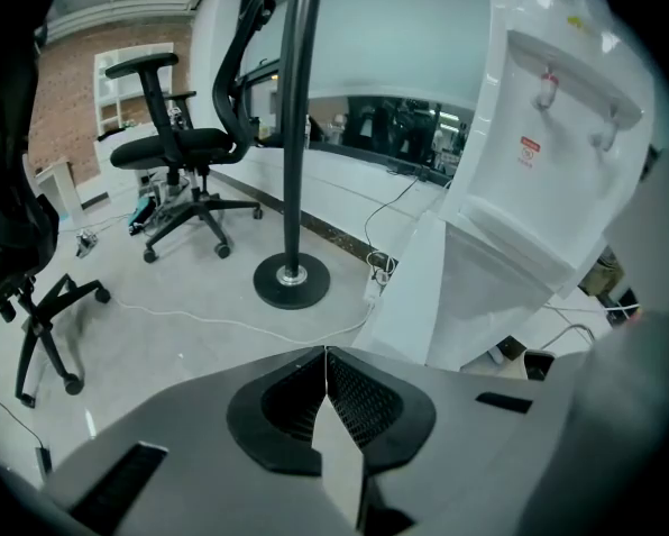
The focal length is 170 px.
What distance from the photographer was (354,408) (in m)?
0.080

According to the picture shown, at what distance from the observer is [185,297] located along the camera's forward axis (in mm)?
473

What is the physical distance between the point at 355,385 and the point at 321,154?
847mm

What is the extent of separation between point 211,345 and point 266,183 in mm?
1007

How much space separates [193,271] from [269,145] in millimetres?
968

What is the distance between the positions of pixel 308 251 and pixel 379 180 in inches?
16.98

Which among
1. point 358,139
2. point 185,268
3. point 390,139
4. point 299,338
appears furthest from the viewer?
point 358,139

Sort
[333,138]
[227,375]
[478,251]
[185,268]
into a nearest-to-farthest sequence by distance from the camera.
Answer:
1. [227,375]
2. [478,251]
3. [185,268]
4. [333,138]

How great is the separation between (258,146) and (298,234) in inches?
35.55

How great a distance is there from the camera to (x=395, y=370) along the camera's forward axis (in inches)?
2.96

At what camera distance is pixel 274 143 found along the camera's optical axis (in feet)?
3.213

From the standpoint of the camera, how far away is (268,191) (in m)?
1.021

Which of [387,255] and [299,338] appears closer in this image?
[299,338]

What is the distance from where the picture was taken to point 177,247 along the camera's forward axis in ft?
2.085

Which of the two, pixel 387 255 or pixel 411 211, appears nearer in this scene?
pixel 411 211

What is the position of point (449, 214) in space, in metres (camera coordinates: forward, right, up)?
(0.251, 0.196, 0.090)

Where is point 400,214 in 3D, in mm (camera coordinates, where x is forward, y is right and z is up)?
(606, 250, 203)

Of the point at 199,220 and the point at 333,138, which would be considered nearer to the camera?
the point at 199,220

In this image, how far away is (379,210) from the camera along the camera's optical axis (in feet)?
2.125

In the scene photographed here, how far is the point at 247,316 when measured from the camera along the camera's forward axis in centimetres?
48.2

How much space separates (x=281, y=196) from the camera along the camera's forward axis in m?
0.966

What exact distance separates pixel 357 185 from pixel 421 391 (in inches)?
28.16

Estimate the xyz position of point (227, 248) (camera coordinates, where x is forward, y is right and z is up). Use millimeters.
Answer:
(635, -451, 79)
